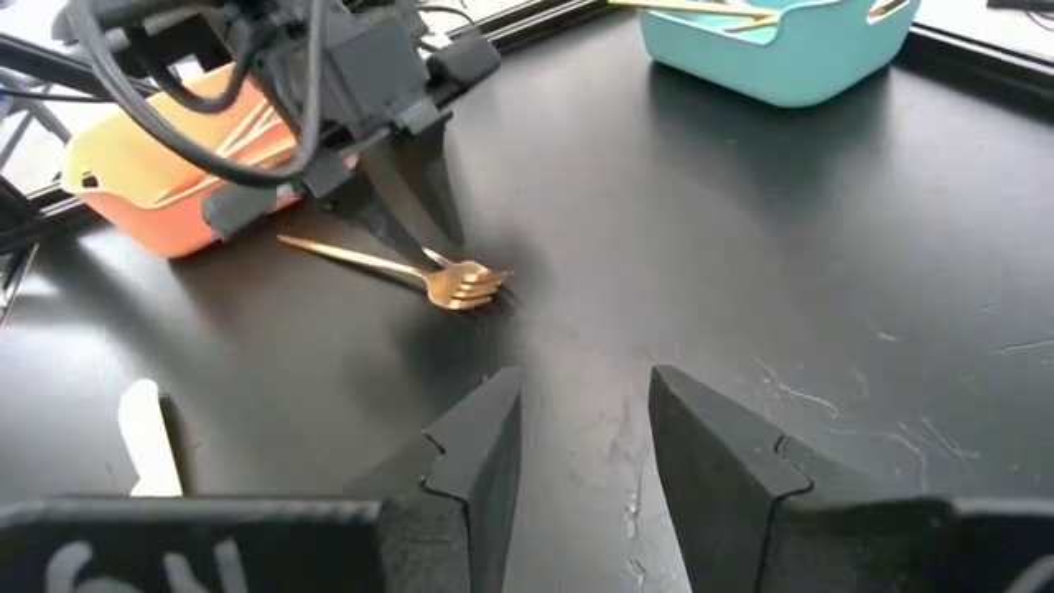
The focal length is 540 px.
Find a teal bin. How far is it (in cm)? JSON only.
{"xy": [792, 63], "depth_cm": 36.2}
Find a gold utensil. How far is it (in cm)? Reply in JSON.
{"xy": [463, 289], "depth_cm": 31.9}
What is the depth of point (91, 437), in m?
0.314
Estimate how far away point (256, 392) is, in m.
0.312
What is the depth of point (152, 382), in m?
0.320
